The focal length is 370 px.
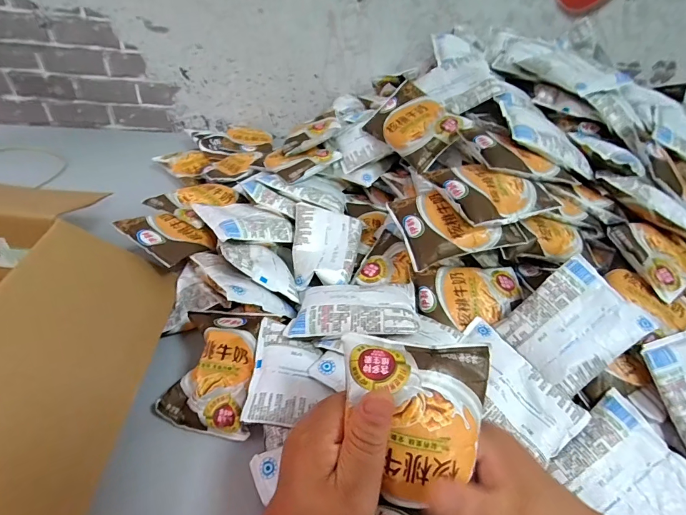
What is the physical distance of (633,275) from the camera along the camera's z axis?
16.32 inches

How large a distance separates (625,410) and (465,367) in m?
0.223

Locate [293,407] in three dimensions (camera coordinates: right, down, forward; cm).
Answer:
(-4.1, 12.4, 31.0)

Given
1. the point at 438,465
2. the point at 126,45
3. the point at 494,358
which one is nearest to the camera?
the point at 438,465

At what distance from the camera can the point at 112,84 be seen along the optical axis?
0.712 m

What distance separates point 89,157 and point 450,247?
2.389ft

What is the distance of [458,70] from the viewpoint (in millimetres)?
541

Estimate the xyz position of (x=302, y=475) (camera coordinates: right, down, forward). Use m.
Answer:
(-0.023, 0.125, 0.215)

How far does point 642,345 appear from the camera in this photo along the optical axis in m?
0.362

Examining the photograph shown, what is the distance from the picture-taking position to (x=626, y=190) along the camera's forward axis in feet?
1.428

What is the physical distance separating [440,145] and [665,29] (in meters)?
0.611

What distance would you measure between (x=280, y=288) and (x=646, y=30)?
845 mm

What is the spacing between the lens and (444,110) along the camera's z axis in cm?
50.2

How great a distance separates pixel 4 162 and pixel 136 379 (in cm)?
59.3

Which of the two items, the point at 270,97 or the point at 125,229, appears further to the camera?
the point at 270,97

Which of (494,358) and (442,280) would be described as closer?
(494,358)

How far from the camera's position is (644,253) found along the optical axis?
0.415m

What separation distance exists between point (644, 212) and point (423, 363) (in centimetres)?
38.6

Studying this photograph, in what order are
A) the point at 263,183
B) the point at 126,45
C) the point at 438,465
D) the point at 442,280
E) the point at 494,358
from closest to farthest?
the point at 438,465 < the point at 494,358 < the point at 442,280 < the point at 263,183 < the point at 126,45

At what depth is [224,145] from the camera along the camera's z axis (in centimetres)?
68.5

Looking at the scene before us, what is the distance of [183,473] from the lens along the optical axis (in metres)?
0.323

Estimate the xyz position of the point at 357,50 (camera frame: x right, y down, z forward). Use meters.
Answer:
(0.026, -0.388, 0.703)

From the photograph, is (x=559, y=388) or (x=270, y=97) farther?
(x=270, y=97)
